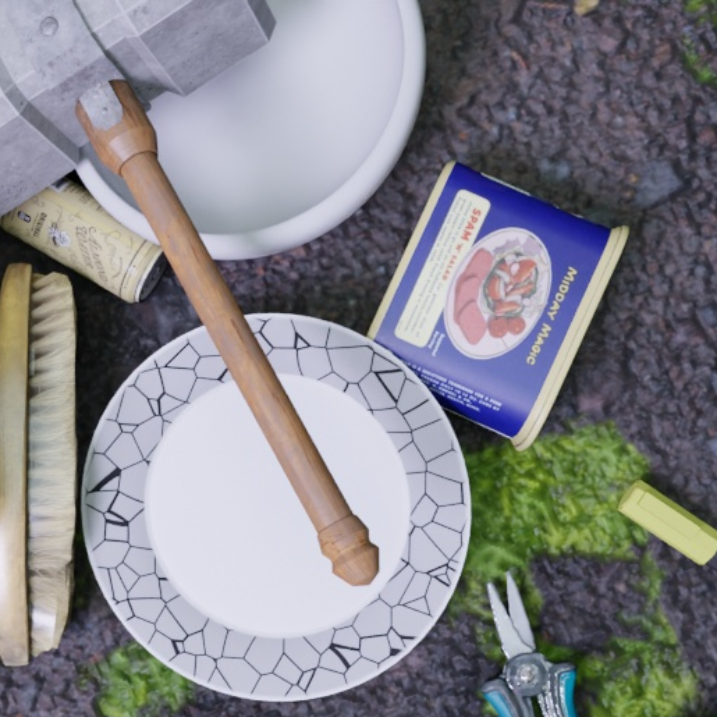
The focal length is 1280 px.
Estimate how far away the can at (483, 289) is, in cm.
62.3
